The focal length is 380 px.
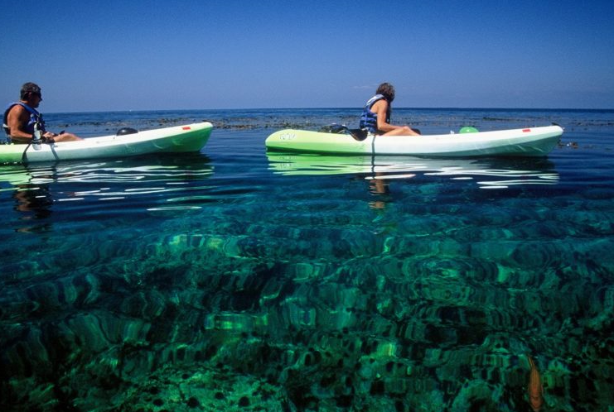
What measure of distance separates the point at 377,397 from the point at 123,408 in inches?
56.2

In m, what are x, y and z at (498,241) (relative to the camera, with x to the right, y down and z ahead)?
(2.03, 0.38, 4.19)

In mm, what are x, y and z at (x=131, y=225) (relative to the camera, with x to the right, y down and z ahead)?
(-2200, 244, 4601)

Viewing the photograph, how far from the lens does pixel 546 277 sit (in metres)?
3.48

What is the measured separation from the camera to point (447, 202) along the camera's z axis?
5.76 meters

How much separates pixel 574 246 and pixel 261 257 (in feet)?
10.7

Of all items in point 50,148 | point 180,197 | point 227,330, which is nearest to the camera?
point 227,330

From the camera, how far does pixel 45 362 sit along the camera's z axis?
232 centimetres

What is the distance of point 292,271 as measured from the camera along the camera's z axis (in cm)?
348

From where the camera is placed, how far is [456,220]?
4880 mm

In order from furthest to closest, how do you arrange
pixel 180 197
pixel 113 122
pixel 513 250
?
1. pixel 113 122
2. pixel 180 197
3. pixel 513 250

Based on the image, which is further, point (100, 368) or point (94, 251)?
point (94, 251)

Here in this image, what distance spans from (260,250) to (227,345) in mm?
1437

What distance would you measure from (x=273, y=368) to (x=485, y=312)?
1.67 meters

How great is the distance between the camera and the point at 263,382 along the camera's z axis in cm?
230

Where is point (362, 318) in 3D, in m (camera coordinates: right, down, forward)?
(0.41, 0.84, 2.87)

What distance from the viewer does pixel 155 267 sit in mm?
3529

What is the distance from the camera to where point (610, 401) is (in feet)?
7.28

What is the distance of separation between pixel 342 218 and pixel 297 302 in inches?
79.5

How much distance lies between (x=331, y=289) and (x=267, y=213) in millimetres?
2193

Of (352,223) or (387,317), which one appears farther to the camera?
(352,223)

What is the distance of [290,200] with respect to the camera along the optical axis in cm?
590
